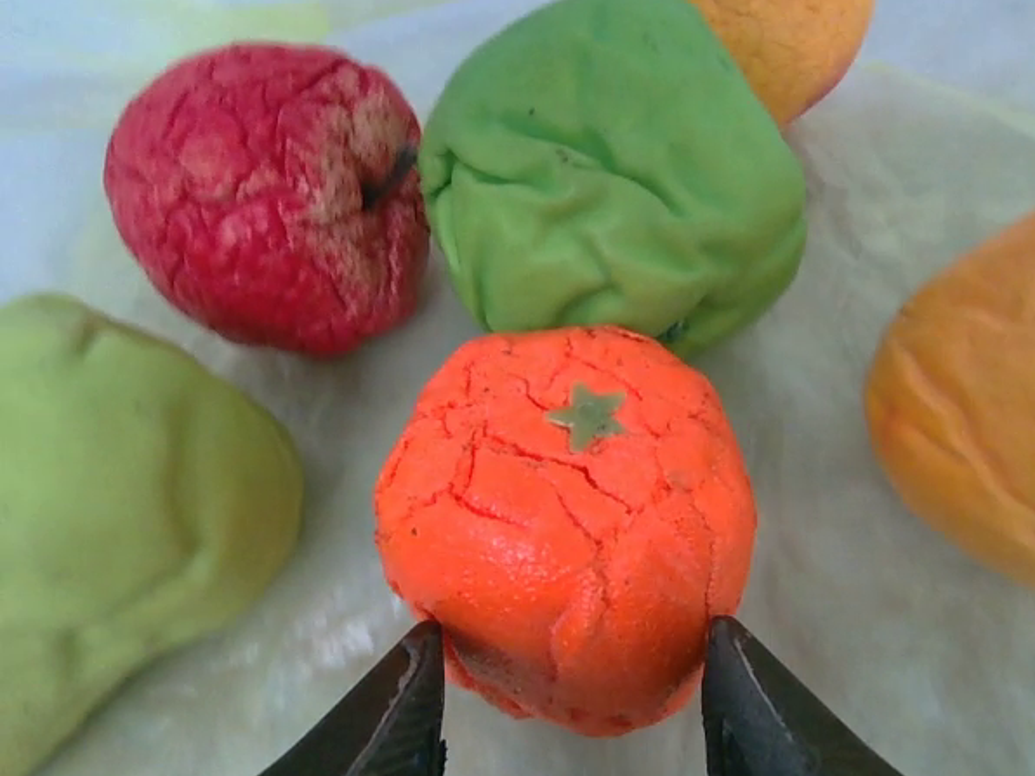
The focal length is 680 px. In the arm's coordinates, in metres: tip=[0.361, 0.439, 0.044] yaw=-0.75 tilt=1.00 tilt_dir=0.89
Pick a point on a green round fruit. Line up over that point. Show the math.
Green round fruit: pixel (608, 164)
Spot straight below the gripper: (576, 655)
Error right in the image ~ 0.008 m
Error up in the image ~ 0.073 m
Image right, in the arm's axes = (cos(yaw), sin(yaw)) = (cos(-0.75), sin(-0.75)) = (0.732, -0.682)
Image up, in the arm's axes = (-sin(yaw), cos(yaw)) = (0.682, 0.732)
Move = error right * image right + error up * image up = 0.008 * (0.732, -0.682) + 0.073 * (0.682, 0.732) = (0.056, 0.048) m
Target = tip + move = (0.361, 0.439) + (0.056, 0.048) = (0.417, 0.487) m
Distance to move = sqrt(0.056**2 + 0.048**2) = 0.074 m
Lined up already (within 0.02 m)? 0.074 >= 0.02, so no
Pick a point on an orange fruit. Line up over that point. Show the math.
Orange fruit: pixel (565, 511)
Spot straight below the gripper: (576, 655)
Error right in the image ~ 0.001 m
Error up in the image ~ 0.016 m
Image right, in the arm's axes = (cos(yaw), sin(yaw)) = (cos(-0.75), sin(-0.75)) = (0.732, -0.682)
Image up, in the arm's axes = (-sin(yaw), cos(yaw)) = (0.682, 0.732)
Move = error right * image right + error up * image up = 0.001 * (0.732, -0.682) + 0.016 * (0.682, 0.732) = (0.012, 0.011) m
Target = tip + move = (0.361, 0.439) + (0.012, 0.011) = (0.373, 0.450) m
Distance to move = sqrt(0.012**2 + 0.011**2) = 0.016 m
Lined up already (within 0.02 m)? 0.016 < 0.02, so yes
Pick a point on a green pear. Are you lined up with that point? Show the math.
Green pear: pixel (122, 511)
Spot straight below the gripper: (576, 655)
Error right in the image ~ -0.066 m
Error up in the image ~ 0.019 m
Image right, in the arm's axes = (cos(yaw), sin(yaw)) = (cos(-0.75), sin(-0.75)) = (0.732, -0.682)
Image up, in the arm's axes = (-sin(yaw), cos(yaw)) = (0.682, 0.732)
Move = error right * image right + error up * image up = -0.066 * (0.732, -0.682) + 0.019 * (0.682, 0.732) = (-0.035, 0.059) m
Target = tip + move = (0.361, 0.439) + (-0.035, 0.059) = (0.326, 0.498) m
Distance to move = sqrt((-0.035)**2 + 0.059**2) = 0.069 m
Lined up (within 0.02 m)? 0.069 >= 0.02, so no
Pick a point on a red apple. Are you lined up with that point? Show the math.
Red apple: pixel (259, 190)
Spot straight below the gripper: (576, 655)
Error right in the image ~ -0.055 m
Error up in the image ~ 0.078 m
Image right, in the arm's axes = (cos(yaw), sin(yaw)) = (cos(-0.75), sin(-0.75)) = (0.732, -0.682)
Image up, in the arm's axes = (-sin(yaw), cos(yaw)) = (0.682, 0.732)
Move = error right * image right + error up * image up = -0.055 * (0.732, -0.682) + 0.078 * (0.682, 0.732) = (0.013, 0.095) m
Target = tip + move = (0.361, 0.439) + (0.013, 0.095) = (0.374, 0.534) m
Distance to move = sqrt(0.013**2 + 0.095**2) = 0.096 m
Lined up (within 0.02 m)? 0.096 >= 0.02, so no
